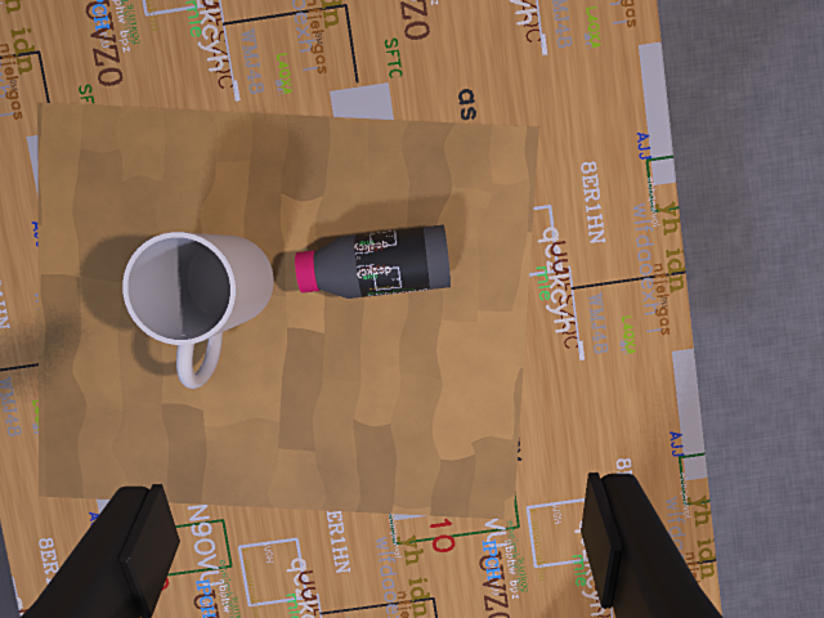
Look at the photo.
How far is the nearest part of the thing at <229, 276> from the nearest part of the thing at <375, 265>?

2.4 centimetres.

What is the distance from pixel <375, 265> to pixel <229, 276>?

10.4 centimetres.

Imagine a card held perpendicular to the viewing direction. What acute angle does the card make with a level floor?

5°.

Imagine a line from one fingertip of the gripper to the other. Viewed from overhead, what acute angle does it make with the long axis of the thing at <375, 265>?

4°.

